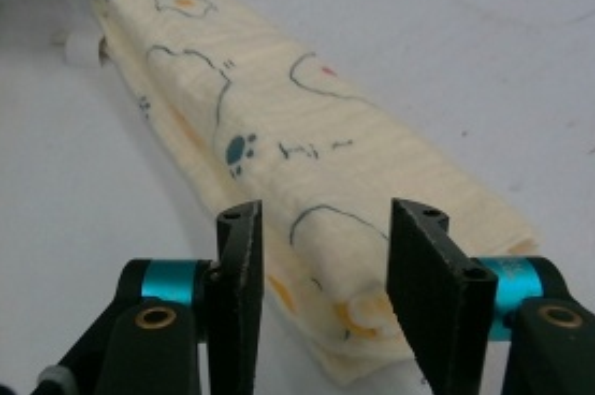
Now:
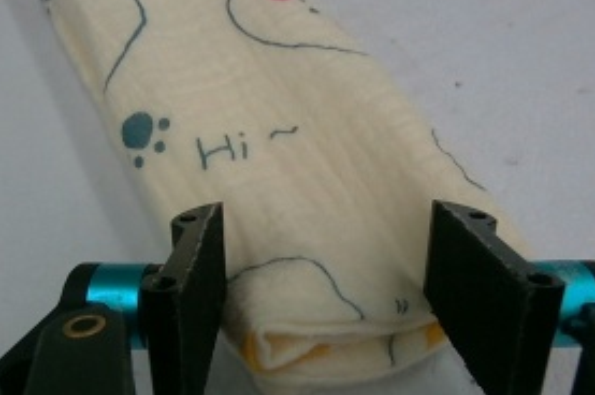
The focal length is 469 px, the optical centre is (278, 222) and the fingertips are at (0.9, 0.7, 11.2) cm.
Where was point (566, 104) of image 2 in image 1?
[557, 137]
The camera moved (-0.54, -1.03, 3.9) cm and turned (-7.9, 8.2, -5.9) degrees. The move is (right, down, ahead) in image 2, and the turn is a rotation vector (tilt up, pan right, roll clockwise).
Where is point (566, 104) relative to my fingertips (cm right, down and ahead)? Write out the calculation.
Match in image 1: (557, 137)
Lens distortion: small
Corrected for the turn = (557, 137) rotated by (7.9, -8.2, 5.9) degrees = (489, 102)
Disparity in x = 489 - 566 = -77 px
Pixels from centre = 489 - 278 = 211 px
Depth = (focal length * move right - pixels from centre * move ahead) / disparity = (469 * (-0.54) - 211 * 3.9) / (-77) = (-253.26 - 822.9) / (-77) = -1076.16 / (-77) = 14.0 cm
Right of the camera = (x - centre x) * depth / focal length = (566 - 278) * 14.0 / 469 = 8.6 cm
Down from the camera = (y - centre y) * depth / focal length = (104 - 222) * 14.0 / 469 = -3.5 cm
Offset = (right, down, depth) - fingertips = (8.6, -3.5, 14.0) - (0.9, 0.7, 11.2) = (7.7, -4.2, 2.8) cm
Would the fingertips close on that exact spot? no
